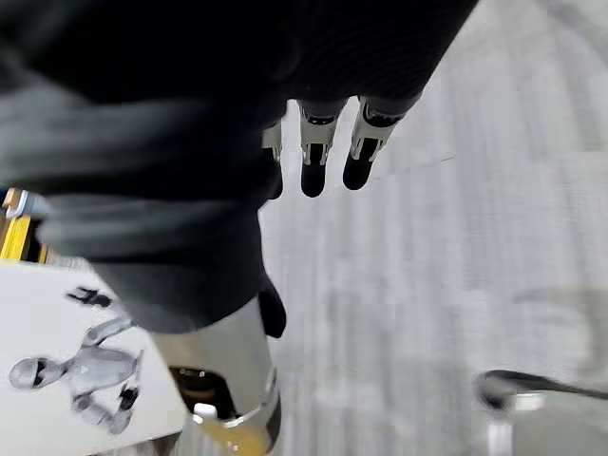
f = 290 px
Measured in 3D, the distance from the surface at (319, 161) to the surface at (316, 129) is 3.6 cm.
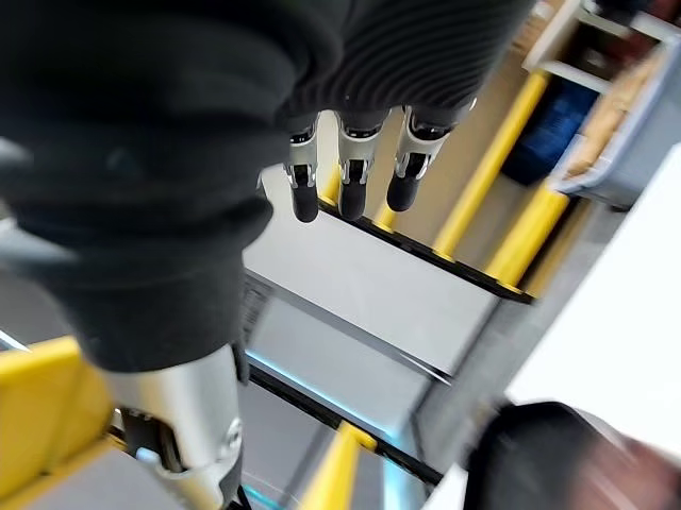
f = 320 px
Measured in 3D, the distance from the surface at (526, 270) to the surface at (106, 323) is 167.6 cm.
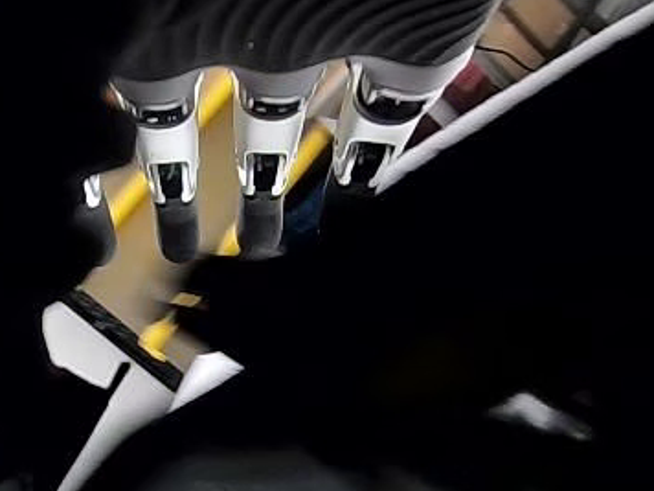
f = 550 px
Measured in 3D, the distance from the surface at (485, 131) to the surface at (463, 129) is 0.9 cm.
